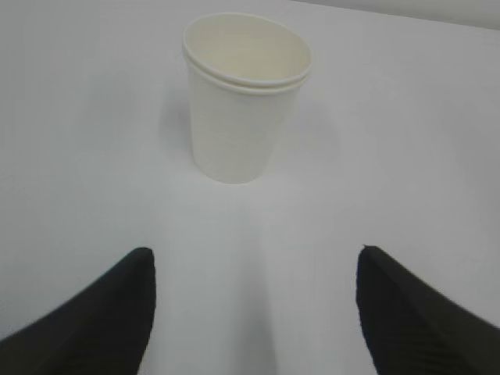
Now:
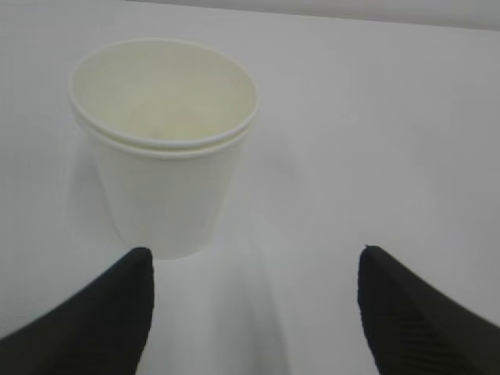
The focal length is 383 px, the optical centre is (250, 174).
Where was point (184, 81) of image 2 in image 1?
[254, 46]
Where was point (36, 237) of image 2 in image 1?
[131, 155]
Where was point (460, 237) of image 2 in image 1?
[467, 199]
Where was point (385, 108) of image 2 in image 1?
[418, 93]
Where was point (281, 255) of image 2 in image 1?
[314, 192]
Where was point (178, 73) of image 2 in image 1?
[250, 39]
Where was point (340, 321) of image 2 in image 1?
[355, 243]
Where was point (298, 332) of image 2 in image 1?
[322, 245]
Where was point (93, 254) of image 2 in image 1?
[172, 172]
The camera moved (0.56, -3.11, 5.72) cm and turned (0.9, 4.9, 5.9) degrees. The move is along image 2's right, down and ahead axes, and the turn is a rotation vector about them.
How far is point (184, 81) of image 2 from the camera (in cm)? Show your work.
Same point in image 1: (254, 46)
Lens distortion: small
With the camera's turn undone = (254, 46) rotated by (-0.9, -4.9, -5.9) degrees = (208, 54)
Parallax in y = 54 − 81 = -27 px
Pixels from centre = 54 − 174 = -120 px
Depth = (focal length × move down − pixels from centre × move ahead) ÷ parallax = (383 × (-3.11) − (-120) × 5.72) ÷ (-27) = (-1191.13 − (-686.4)) ÷ (-27) = -504.73 ÷ (-27) = 18.7 cm
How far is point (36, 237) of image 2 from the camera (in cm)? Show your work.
Same point in image 1: (131, 155)
Lens distortion: small
With the camera's turn undone = (131, 155) rotated by (-0.9, -4.9, -5.9) degrees = (93, 175)
Parallax in y = 175 − 237 = -62 px
Pixels from centre = 175 − 174 = 1 px
Depth = (focal length × move down − pixels from centre × move ahead) ÷ parallax = (383 × (-3.11) − 1 × 5.72) ÷ (-62) = (-1191.13 − 5.72) ÷ (-62) = -1196.85 ÷ (-62) = 19.3 cm
